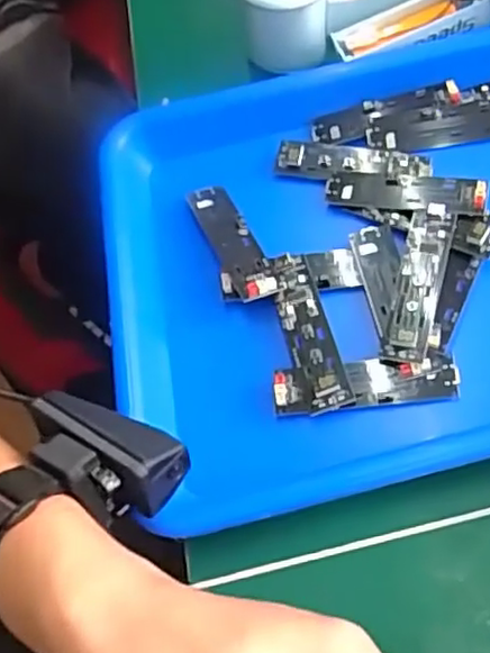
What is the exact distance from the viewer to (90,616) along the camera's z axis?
0.250m

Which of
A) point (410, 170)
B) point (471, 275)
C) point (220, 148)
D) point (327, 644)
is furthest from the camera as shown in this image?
point (220, 148)

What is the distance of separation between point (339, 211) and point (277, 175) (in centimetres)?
4.8

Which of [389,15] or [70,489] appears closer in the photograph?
[70,489]

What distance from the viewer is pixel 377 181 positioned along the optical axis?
1.318 feet

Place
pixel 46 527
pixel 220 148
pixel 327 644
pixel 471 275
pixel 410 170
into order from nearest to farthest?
pixel 327 644 → pixel 46 527 → pixel 471 275 → pixel 410 170 → pixel 220 148

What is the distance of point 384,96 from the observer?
1.397 ft

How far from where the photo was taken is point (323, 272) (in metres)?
0.385

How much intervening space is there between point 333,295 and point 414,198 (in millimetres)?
73

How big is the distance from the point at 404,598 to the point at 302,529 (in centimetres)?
5.6

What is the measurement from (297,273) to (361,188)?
0.219ft

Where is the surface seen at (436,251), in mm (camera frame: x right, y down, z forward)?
(103, -40, 366)

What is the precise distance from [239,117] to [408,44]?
4.43 inches

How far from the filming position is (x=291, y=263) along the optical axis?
0.389 meters

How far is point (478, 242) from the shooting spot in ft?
1.193

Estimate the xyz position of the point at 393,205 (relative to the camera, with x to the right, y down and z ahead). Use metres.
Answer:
(0.086, -0.069, 0.392)

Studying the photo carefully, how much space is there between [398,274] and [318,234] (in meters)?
0.060

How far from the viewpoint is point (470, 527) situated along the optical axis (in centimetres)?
32.4

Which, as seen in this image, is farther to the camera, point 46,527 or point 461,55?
point 461,55

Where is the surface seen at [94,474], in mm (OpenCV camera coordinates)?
(-58, 60, 306)

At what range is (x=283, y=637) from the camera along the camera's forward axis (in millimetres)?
234

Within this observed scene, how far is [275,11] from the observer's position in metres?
0.426

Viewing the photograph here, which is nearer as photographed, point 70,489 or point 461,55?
point 70,489
